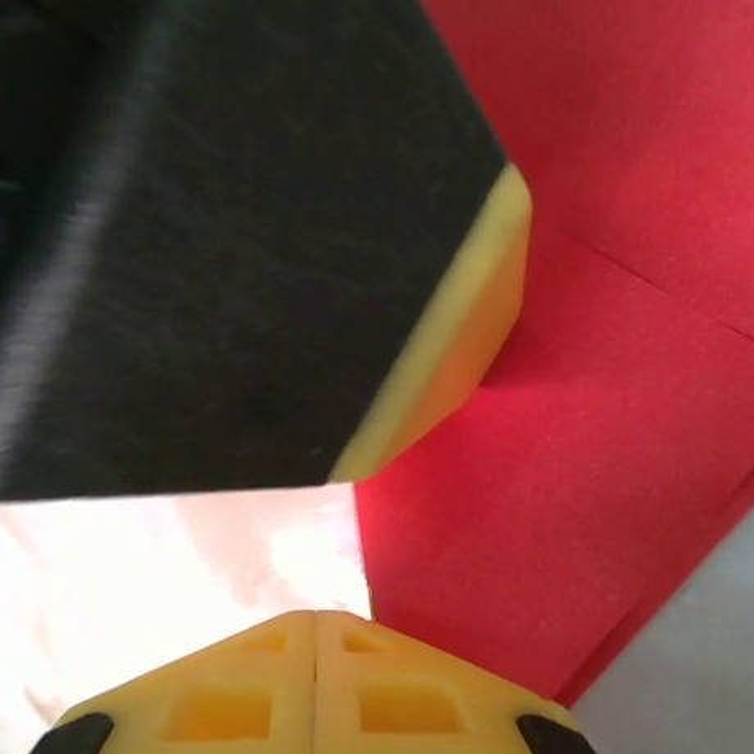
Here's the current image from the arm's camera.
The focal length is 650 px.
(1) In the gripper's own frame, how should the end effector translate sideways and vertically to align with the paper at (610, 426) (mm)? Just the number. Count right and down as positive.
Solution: [40, -31]
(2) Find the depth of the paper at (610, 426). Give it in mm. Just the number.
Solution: 87
